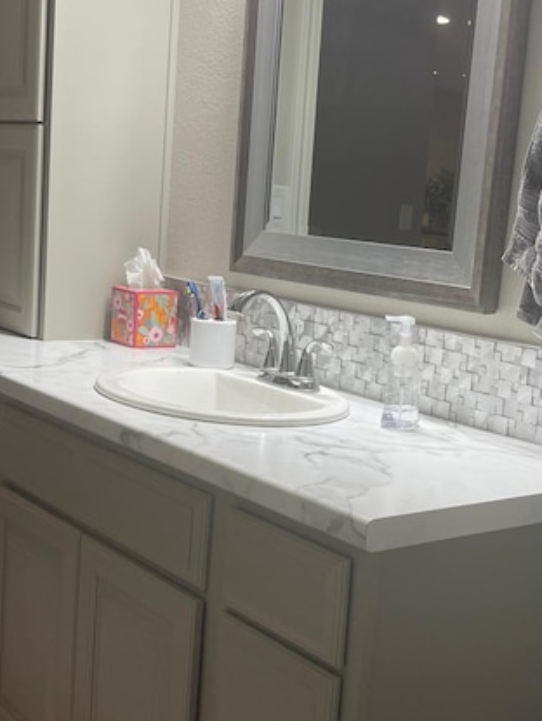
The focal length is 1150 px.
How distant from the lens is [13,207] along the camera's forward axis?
2.55 m

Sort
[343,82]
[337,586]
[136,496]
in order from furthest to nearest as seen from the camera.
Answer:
[343,82], [136,496], [337,586]

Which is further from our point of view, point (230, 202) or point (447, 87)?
point (230, 202)

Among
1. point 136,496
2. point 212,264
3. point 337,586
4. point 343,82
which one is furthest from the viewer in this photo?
point 212,264

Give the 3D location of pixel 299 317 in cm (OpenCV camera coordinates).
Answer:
(6, -8, 221)

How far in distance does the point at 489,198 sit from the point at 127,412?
0.66 metres

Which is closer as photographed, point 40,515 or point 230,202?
point 40,515

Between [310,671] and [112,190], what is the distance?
4.69 ft

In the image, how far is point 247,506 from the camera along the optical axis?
150 cm

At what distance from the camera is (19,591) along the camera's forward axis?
2.05 m

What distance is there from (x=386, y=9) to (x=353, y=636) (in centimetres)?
116

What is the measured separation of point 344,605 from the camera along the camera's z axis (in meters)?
1.32

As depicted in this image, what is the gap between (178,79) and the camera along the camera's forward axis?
2.58m

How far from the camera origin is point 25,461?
202 cm

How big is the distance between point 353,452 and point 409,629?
12.7 inches

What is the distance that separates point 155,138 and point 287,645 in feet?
4.79

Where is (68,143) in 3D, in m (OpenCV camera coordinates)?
(-0.43, -0.46, 2.45)

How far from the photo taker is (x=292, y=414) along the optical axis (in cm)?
182

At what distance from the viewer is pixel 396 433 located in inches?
69.6

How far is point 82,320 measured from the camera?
2.53 metres

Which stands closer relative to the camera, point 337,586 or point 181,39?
point 337,586

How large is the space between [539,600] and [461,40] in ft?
2.97

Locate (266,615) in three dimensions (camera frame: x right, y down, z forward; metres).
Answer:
(-0.01, 0.32, 1.45)
